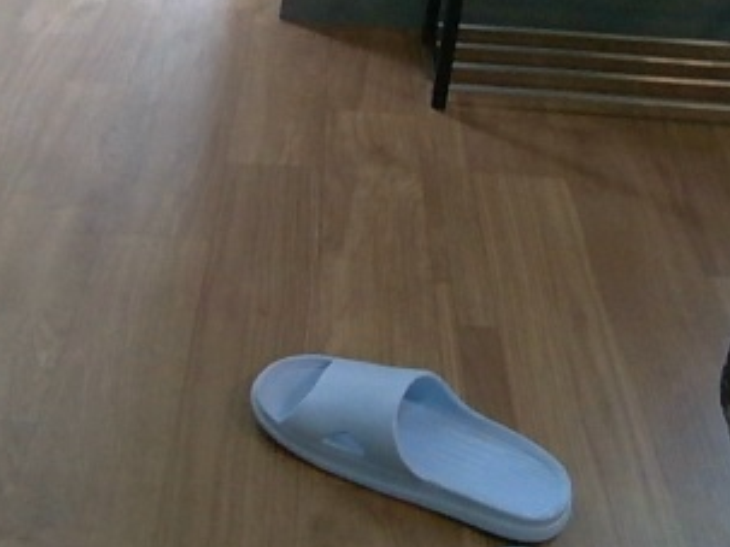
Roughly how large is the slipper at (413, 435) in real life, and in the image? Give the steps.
Real span ≈ 23.4 cm
Edge pixels: (258, 377), (569, 494)
Span in the image = √((569 − 258)² + (494 − 377)²) = 332 px
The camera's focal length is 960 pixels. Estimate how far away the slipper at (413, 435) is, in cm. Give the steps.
Depth = focal length × real span ÷ span in the image = 960 × 23.4 ÷ 332 = 67.7 cm
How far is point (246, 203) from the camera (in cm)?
96.8
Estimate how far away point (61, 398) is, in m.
0.752
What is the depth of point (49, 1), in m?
1.400
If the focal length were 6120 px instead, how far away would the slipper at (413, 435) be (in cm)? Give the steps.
Depth = focal length × real span ÷ span in the image = 6120 × 23.4 ÷ 332 = 431.3 cm
